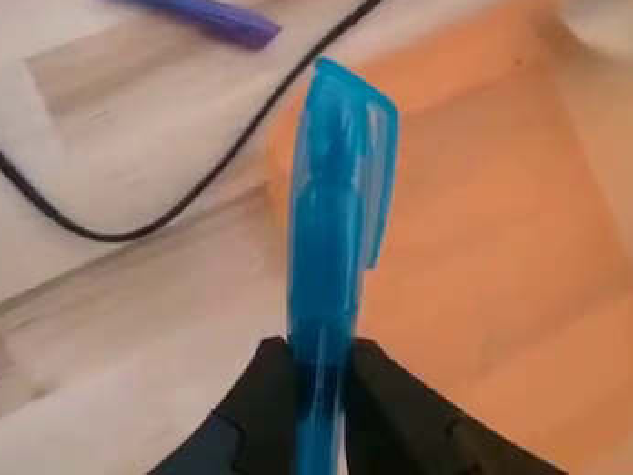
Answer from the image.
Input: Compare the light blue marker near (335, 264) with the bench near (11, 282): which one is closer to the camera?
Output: The light blue marker
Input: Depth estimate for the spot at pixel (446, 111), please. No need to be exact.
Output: 0.31m
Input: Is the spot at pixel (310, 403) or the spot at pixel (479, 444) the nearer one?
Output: The spot at pixel (479, 444)
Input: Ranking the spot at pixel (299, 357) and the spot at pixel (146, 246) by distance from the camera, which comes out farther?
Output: The spot at pixel (146, 246)
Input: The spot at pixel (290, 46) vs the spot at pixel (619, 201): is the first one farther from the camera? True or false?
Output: False
